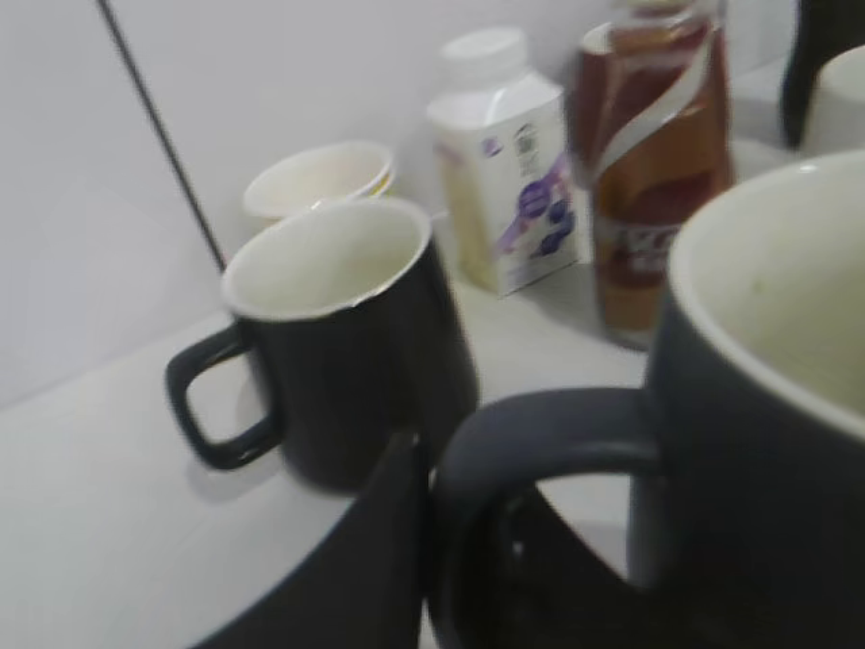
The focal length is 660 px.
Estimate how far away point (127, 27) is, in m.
0.320
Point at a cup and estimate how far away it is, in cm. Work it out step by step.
Location: (314, 179)
Opposite edges: (244, 202), (392, 159)
Span in pixels = sqrt((392 - 244)^2 + (202 - 159)^2) = 154 px
Actual span: about 7.2 cm
Depth = focal length * actual span / span in pixels = 660 * 7.2 / 154 = 30.9 cm
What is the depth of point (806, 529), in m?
0.068
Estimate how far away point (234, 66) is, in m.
0.348
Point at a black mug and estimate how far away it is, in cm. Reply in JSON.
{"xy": [341, 260], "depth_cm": 28.4}
